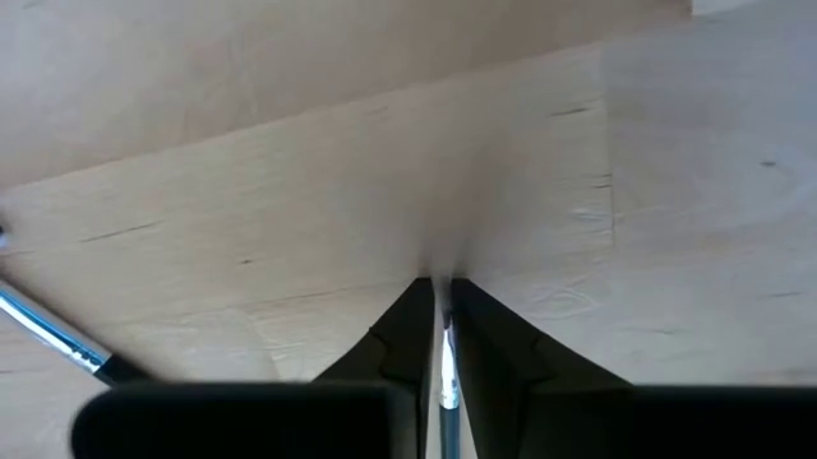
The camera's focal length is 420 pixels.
**Question:** Is the gap between the fingertips and the thin brush seen at column 446, row 364 smaller than 4 centimeters?
**Answer:** yes

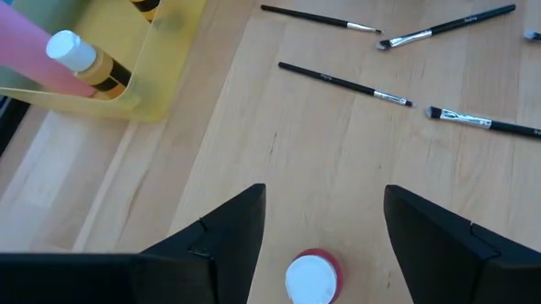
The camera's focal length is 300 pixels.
**Question:** Is the gap between the fingertips and the white cap seen at column 312, row 280 smaller than 3 centimeters?
**Answer:** no

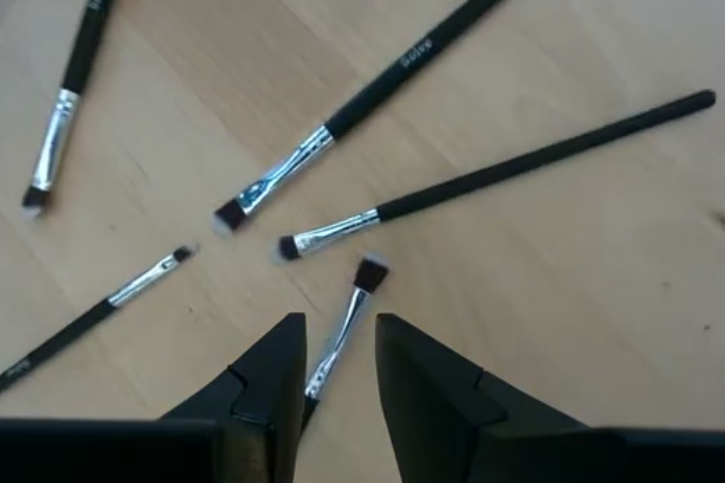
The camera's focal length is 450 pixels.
**Question:** Is the gap between the fingertips and the thin paintbrush seen at column 343, row 331 smaller than 10 centimeters?
**Answer:** yes

